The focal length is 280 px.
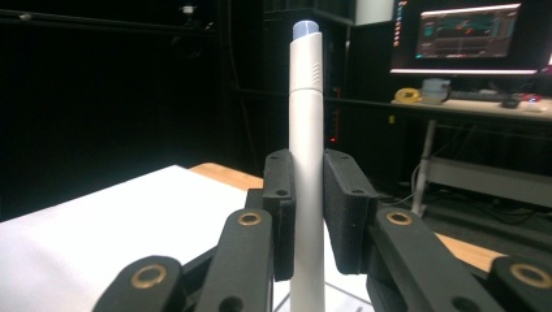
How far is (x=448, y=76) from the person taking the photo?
141.6 cm

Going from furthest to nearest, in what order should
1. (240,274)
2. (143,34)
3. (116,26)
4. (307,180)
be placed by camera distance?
(143,34), (116,26), (307,180), (240,274)

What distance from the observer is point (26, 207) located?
3.063 ft

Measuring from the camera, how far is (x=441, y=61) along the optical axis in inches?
55.44

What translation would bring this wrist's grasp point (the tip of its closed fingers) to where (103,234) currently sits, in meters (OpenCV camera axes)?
(-0.269, 0.112, 0.311)

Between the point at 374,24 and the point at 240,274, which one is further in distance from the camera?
the point at 374,24

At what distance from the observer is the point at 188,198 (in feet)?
1.761

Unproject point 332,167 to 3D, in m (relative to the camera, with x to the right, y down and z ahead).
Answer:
(0.018, 0.004, 0.090)

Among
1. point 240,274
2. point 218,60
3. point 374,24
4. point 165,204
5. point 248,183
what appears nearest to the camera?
point 240,274

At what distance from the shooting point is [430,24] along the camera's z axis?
1.383 m

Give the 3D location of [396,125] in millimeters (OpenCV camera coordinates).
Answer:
(740, -188, 1745)

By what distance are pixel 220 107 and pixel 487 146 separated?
1601mm

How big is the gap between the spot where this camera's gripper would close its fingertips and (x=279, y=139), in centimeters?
149.0

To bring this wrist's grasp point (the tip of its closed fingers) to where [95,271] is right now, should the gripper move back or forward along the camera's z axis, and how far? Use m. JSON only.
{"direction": "forward", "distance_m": 0.240}

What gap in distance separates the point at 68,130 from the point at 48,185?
0.657ft

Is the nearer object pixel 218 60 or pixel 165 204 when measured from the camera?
pixel 165 204

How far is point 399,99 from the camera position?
1.213 meters

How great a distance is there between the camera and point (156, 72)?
122.8cm

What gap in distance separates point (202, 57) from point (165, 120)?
366 millimetres

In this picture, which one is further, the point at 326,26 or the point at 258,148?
the point at 326,26

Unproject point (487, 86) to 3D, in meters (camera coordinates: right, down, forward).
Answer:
(1.051, -0.346, 1.398)

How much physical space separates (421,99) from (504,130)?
83.8cm

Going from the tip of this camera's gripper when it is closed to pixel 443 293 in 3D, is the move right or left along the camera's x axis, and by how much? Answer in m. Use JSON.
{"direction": "right", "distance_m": 0.019}

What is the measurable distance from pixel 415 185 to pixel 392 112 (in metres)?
0.854

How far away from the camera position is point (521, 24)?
122.3 centimetres

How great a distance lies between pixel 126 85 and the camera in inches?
44.81

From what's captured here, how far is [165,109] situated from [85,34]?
0.413m
